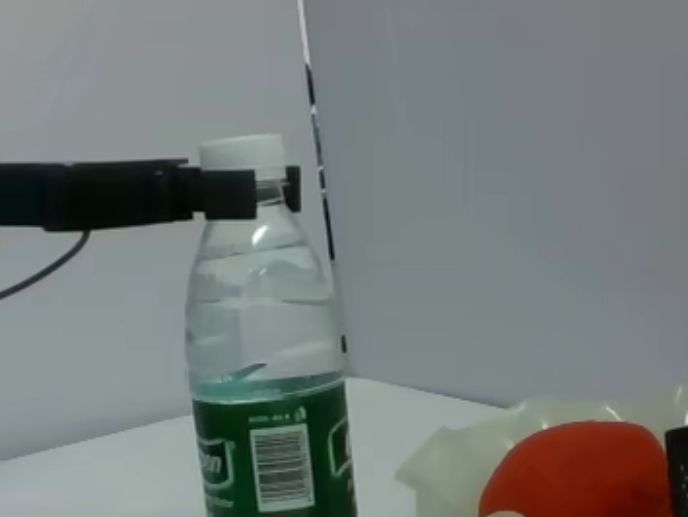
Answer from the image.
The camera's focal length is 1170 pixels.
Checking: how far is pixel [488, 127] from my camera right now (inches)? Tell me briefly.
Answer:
From where the picture was taken, pixel [488, 127] is about 32.3 in away.
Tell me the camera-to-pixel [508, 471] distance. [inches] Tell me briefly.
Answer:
Seen from the camera, pixel [508, 471] lies at a depth of 20.6 in.
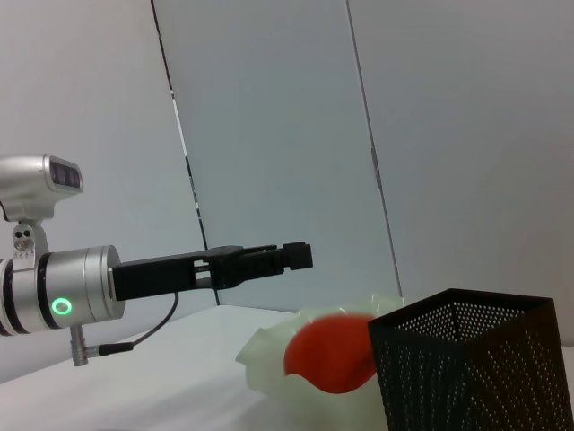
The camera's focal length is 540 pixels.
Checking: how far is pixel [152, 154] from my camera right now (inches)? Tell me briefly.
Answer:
From where the picture was taken, pixel [152, 154] is about 35.1 in away.
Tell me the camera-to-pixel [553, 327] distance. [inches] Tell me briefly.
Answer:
Seen from the camera, pixel [553, 327] lies at a depth of 11.2 in.
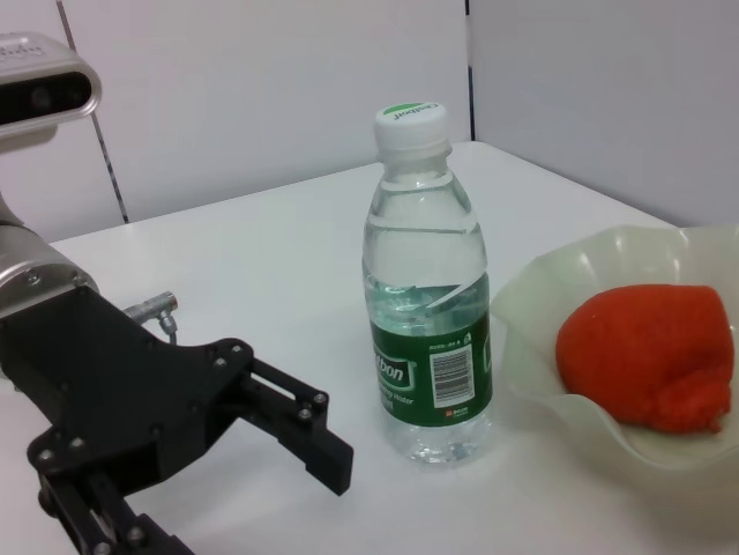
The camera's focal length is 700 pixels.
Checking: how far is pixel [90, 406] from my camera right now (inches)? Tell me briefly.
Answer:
From where the picture was taken, pixel [90, 406] is about 9.8 in away.
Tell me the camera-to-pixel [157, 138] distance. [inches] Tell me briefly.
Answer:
Seen from the camera, pixel [157, 138] lies at a depth of 28.4 in.
